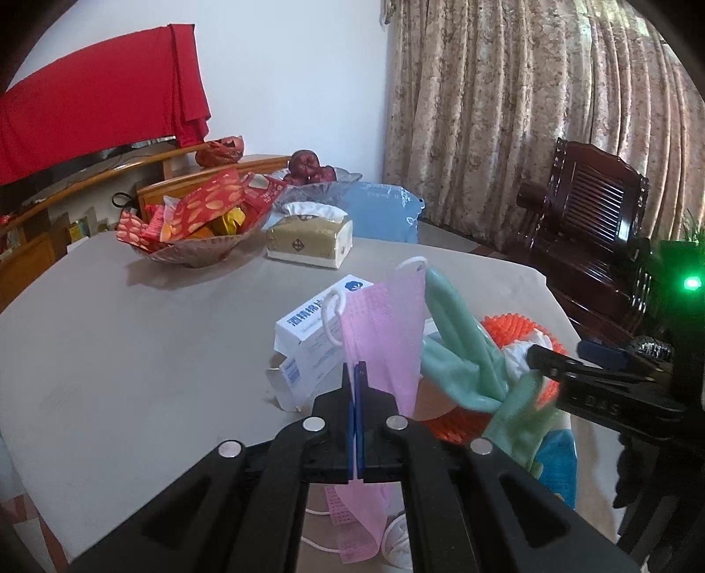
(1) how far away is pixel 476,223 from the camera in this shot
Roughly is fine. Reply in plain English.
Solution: Roughly 188 centimetres from the viewpoint.
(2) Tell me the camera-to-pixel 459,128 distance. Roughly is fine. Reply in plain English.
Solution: Around 166 centimetres.
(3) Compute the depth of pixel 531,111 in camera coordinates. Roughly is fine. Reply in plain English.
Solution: Depth: 120 centimetres.
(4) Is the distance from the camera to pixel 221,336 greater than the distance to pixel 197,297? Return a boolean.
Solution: false
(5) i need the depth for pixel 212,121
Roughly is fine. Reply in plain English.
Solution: Close to 119 centimetres.
